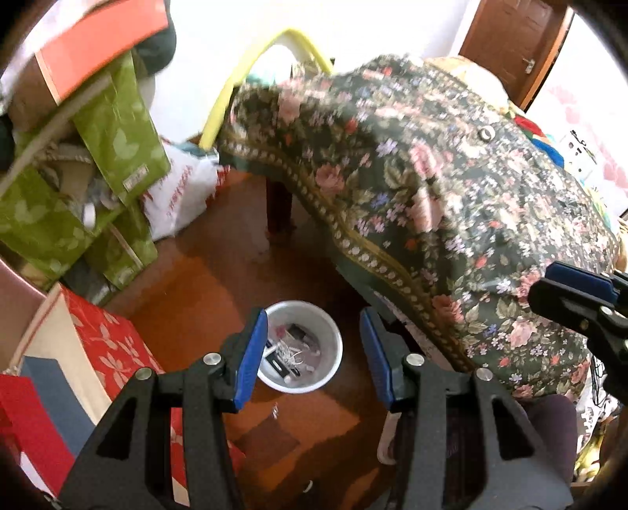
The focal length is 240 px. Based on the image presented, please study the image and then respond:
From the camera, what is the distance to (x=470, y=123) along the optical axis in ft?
1.430

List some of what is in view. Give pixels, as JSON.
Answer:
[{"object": "yellow hoop", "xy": [247, 65]}, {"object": "tangled white earphone cable", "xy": [289, 353]}, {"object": "red floral box", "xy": [102, 345]}]

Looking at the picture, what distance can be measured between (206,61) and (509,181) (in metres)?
0.991

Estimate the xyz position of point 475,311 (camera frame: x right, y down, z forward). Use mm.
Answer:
(233, 86, 286)

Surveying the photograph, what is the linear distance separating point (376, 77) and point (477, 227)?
0.361 m

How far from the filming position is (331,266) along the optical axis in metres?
0.730

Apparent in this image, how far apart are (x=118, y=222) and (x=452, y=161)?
28.89 inches

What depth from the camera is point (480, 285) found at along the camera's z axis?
281 mm

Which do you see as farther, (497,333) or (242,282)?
(242,282)

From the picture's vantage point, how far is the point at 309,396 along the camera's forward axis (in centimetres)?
54.7

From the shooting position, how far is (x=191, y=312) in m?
0.602

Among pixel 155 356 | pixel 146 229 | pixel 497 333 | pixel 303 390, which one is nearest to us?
pixel 497 333

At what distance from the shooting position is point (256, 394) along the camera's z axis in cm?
52.9

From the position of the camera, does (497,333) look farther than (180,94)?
No

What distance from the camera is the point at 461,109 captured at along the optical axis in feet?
1.504

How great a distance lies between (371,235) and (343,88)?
27.9cm

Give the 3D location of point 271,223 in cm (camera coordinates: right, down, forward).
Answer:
(-12.6, -8.7, 69.9)

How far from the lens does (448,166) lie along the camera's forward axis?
29.6 centimetres
